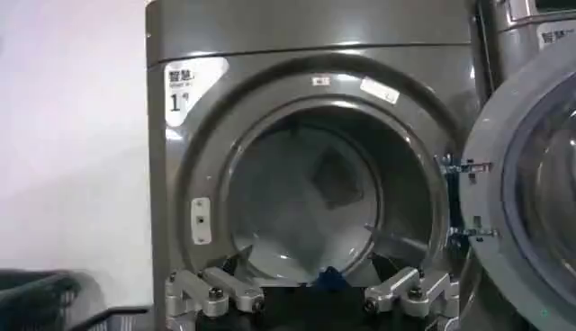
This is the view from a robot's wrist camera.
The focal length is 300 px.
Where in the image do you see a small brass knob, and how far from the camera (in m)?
I'd need a view that shows the small brass knob, and this one doesn't.
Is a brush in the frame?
No.
